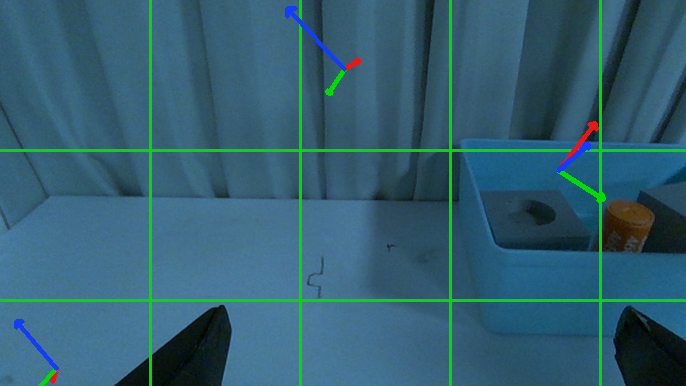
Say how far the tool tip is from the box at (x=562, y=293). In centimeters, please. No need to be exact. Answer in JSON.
{"estimate_cm": 35}
